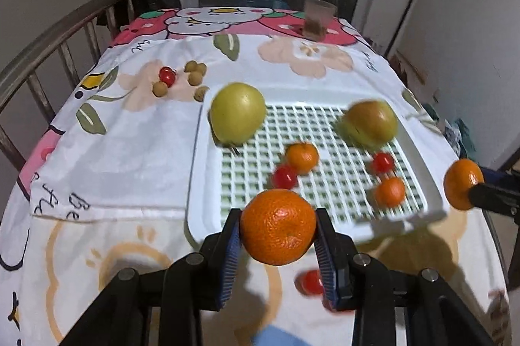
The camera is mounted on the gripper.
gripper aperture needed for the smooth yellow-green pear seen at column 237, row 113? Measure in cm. Close to 6.4 cm.
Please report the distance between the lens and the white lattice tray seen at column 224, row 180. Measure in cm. Approximately 26.0 cm.
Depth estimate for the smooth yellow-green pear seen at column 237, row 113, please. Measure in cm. It's about 26.0 cm away.
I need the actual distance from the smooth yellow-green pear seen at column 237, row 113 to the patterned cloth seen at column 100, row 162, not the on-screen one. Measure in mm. About 203 mm.
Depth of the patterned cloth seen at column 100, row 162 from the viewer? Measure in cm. Depth: 25.1 cm.
